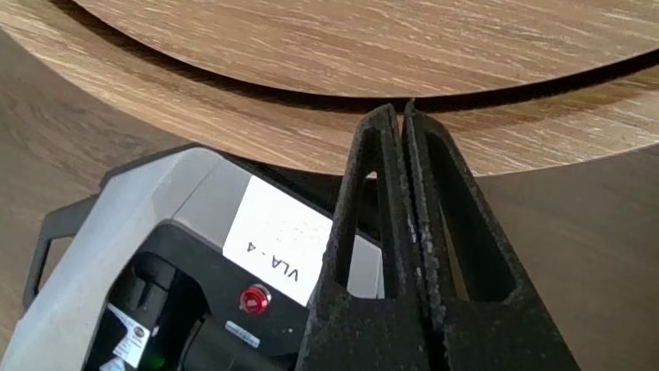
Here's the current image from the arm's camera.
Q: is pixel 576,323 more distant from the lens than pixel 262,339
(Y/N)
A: Y
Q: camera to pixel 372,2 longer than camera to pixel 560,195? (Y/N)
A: N
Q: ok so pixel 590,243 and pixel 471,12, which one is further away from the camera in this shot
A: Pixel 590,243
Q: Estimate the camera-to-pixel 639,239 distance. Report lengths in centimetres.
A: 67.2 cm
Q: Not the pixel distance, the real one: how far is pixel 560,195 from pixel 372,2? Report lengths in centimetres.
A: 61.7 cm
